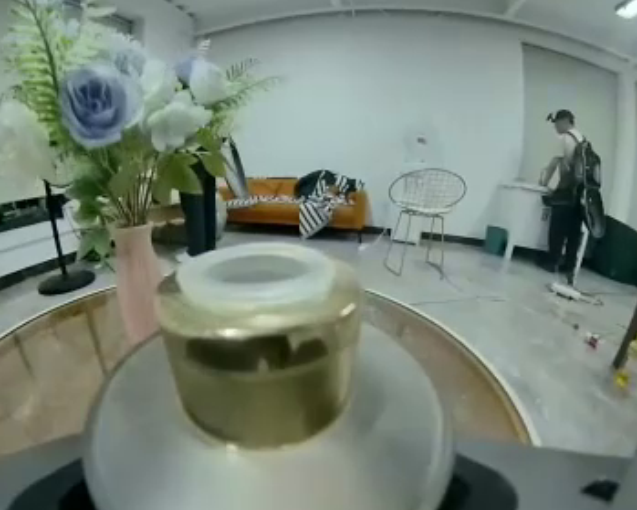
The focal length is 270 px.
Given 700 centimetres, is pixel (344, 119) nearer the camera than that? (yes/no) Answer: yes
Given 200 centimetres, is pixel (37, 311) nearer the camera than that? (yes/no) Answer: yes
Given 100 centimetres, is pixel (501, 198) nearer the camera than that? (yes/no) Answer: no
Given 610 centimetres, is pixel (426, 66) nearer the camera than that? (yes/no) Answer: yes
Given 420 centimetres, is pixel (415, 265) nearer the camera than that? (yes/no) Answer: yes
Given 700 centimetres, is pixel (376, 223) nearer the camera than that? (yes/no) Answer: yes
